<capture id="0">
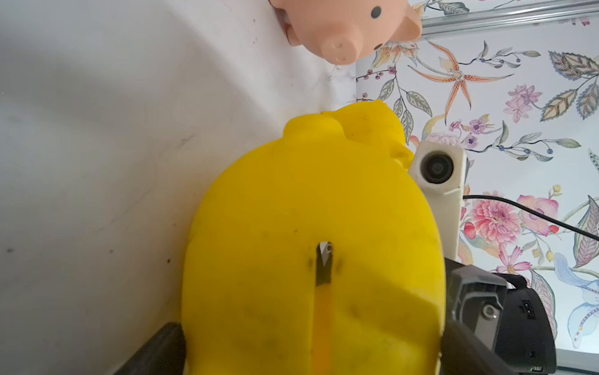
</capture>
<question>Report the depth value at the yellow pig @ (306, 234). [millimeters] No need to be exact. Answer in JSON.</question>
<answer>{"value_mm": 85}</answer>
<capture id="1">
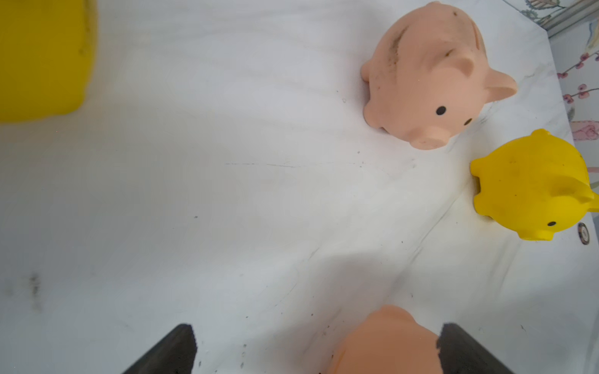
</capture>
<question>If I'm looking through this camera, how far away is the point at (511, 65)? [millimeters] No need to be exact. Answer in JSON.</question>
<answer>{"value_mm": 454}</answer>
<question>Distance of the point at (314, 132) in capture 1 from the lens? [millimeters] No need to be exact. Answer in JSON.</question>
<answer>{"value_mm": 238}</answer>
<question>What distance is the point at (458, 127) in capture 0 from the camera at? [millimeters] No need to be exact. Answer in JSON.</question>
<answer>{"value_mm": 771}</answer>
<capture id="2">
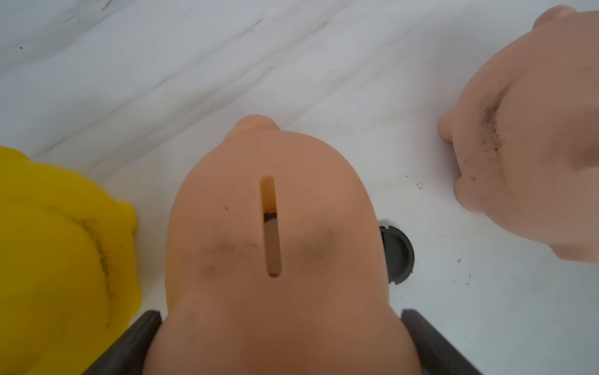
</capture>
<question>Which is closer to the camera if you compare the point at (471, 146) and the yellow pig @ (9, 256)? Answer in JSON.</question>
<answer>{"value": "yellow pig @ (9, 256)"}</answer>
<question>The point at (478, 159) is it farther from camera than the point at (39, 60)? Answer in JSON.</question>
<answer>{"value": false}</answer>
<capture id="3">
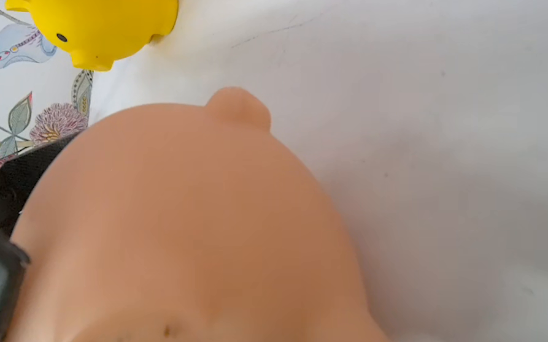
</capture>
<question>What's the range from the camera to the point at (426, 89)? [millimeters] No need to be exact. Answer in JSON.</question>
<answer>{"value_mm": 120}</answer>
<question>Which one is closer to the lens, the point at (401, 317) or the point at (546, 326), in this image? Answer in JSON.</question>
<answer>{"value": "point at (546, 326)"}</answer>
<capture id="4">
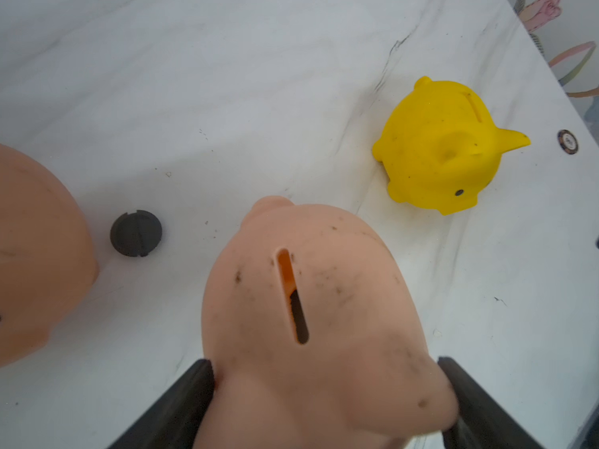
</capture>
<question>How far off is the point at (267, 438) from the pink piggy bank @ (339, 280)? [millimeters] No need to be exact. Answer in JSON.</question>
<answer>{"value_mm": 44}</answer>
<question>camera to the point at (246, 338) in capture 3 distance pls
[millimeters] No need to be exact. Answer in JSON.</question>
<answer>{"value_mm": 77}</answer>
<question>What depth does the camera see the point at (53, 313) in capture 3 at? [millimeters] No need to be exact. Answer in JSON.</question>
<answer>{"value_mm": 69}</answer>
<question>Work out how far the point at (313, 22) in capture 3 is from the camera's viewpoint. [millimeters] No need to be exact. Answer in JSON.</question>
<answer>{"value_mm": 158}</answer>
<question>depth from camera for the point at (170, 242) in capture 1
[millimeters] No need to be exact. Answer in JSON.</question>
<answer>{"value_mm": 174}</answer>
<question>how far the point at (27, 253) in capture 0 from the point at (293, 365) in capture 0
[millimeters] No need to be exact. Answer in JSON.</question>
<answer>{"value_mm": 67}</answer>
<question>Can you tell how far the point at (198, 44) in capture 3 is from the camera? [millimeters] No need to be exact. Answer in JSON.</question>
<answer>{"value_mm": 244}</answer>
